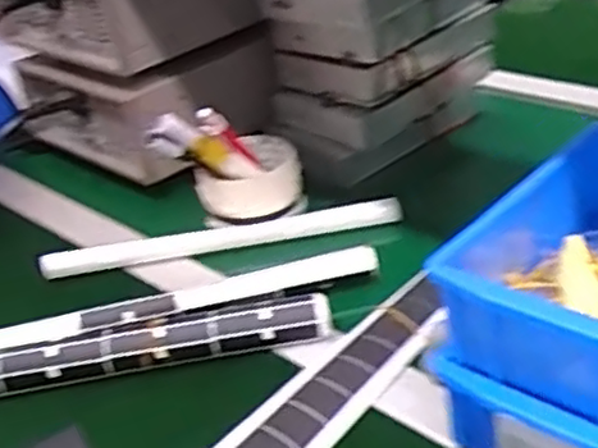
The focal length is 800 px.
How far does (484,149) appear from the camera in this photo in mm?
845

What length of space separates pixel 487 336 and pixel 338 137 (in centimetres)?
37.3

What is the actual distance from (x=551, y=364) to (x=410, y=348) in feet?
0.47

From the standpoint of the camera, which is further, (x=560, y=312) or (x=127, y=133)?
(x=127, y=133)

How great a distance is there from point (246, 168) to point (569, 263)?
0.30 meters

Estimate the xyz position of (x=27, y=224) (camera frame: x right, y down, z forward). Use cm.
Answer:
(-25.6, 0.1, 76.9)

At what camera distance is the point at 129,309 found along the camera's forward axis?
582 mm

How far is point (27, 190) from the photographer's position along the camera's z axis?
83.0 centimetres

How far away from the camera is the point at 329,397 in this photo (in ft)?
1.63

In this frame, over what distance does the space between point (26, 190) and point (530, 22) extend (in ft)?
2.13

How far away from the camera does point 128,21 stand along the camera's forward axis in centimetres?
71.6

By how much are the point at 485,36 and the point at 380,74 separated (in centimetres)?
15.2

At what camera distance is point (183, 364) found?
21.70 inches

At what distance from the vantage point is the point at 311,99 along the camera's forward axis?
756 millimetres

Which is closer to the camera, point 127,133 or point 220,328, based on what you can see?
point 220,328

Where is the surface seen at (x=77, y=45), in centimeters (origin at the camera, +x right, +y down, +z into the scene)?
(-20.7, -16.7, 76.0)

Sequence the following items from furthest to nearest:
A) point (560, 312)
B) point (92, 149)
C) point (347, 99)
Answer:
point (92, 149)
point (347, 99)
point (560, 312)

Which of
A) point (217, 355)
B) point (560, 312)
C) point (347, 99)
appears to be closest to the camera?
point (560, 312)

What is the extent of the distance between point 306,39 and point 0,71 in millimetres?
345

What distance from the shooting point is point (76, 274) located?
2.199 feet

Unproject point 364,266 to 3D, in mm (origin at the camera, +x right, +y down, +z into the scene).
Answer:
(49, 32, 601)

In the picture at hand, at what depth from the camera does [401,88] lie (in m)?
0.74

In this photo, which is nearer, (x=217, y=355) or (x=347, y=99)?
(x=217, y=355)
